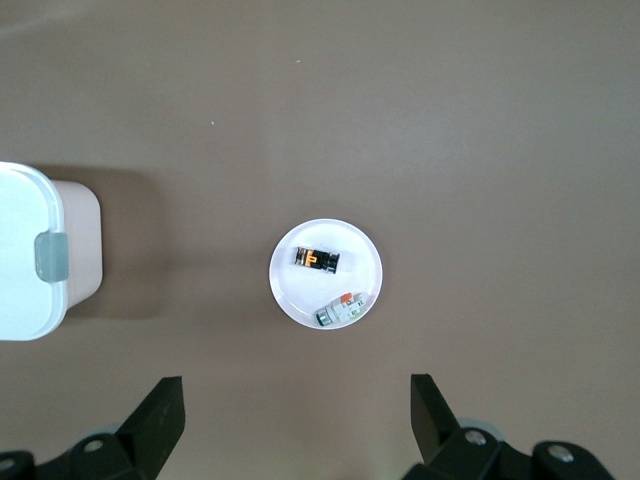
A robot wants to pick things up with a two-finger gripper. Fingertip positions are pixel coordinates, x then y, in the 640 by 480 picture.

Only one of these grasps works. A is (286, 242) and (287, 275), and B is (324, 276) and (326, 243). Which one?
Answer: B

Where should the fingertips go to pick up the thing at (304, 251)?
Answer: [[312, 271], [317, 242]]

